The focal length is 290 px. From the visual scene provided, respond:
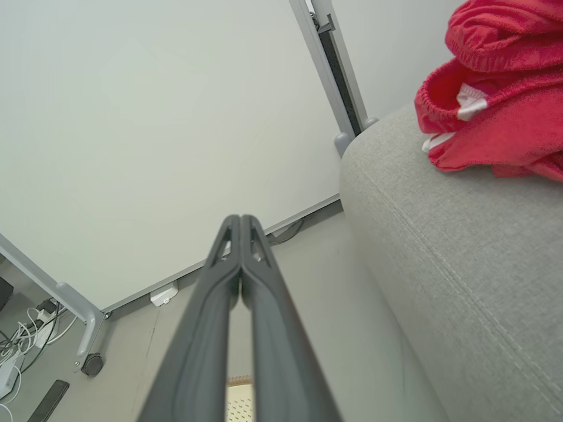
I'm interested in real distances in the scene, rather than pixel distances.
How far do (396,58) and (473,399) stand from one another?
69.5cm

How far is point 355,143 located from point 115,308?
940 millimetres

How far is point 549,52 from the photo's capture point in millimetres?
208

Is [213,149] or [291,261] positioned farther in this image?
[291,261]

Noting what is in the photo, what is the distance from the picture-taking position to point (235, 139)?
715 millimetres

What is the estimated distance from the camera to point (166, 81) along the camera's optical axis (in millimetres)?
617

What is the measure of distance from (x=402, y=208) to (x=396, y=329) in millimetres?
356

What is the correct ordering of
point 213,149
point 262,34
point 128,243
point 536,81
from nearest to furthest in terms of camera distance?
point 536,81 → point 262,34 → point 213,149 → point 128,243

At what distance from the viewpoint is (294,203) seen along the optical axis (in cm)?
84.4

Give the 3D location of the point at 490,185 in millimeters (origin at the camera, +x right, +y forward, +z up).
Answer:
(180, 268, 22)

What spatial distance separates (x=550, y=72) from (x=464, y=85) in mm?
58

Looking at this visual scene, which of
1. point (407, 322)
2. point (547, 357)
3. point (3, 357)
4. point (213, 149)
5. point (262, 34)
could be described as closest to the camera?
point (547, 357)

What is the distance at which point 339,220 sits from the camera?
0.89 metres

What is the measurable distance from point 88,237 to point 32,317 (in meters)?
0.83

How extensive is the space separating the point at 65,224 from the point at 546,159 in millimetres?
954

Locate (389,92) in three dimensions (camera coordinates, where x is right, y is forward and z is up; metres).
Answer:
(0.261, 0.735, 0.291)

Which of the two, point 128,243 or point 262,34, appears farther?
point 128,243

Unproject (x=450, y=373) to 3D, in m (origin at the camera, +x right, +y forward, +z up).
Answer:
(0.139, 0.251, -0.135)

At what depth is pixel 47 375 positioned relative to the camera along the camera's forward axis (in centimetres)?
89.4

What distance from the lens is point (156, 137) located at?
67.2 centimetres

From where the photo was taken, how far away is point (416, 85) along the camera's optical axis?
737 millimetres

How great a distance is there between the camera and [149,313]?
36.51 inches

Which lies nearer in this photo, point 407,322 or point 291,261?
point 407,322
